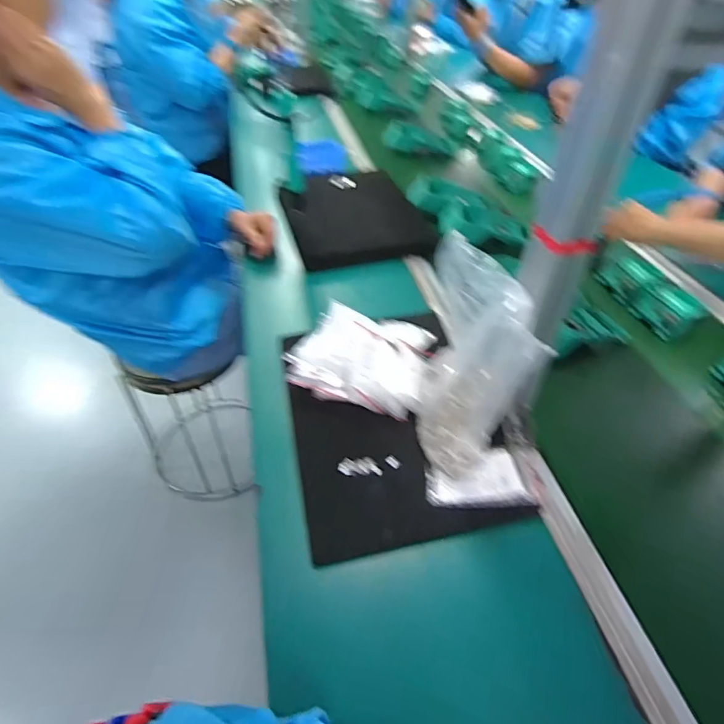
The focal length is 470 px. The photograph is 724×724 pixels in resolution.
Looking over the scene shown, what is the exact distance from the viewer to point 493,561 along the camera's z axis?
47.0 cm

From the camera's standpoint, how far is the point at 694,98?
113.6 cm

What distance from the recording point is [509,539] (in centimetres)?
48.1

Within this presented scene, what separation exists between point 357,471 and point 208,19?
1.744 metres

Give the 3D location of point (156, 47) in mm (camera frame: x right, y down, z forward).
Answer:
(-665, -1017, 1525)

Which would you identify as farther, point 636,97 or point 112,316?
point 112,316

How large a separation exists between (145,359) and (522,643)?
85.6 centimetres

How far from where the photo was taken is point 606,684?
39.8cm

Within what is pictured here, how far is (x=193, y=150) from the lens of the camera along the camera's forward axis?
1504 millimetres

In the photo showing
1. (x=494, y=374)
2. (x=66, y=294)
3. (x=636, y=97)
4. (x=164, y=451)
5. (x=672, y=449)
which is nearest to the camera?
(x=636, y=97)

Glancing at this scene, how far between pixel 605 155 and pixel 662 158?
3.757ft

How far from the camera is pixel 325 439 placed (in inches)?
22.23

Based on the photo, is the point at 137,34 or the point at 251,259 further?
the point at 137,34

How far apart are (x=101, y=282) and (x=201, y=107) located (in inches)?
37.82

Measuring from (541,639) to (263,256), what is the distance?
0.714 m

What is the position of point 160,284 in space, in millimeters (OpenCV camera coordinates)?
(-386, -148, 901)

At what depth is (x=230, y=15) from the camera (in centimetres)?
165.1

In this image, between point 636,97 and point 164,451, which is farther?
point 164,451

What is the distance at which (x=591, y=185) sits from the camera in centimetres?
38.4

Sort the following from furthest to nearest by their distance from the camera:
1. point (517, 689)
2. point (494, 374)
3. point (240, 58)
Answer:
point (240, 58), point (494, 374), point (517, 689)

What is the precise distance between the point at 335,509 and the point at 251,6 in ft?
6.212

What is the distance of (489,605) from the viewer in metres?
0.450

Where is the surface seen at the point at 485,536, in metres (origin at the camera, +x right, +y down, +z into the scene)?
(0.127, 0.180, 0.486)
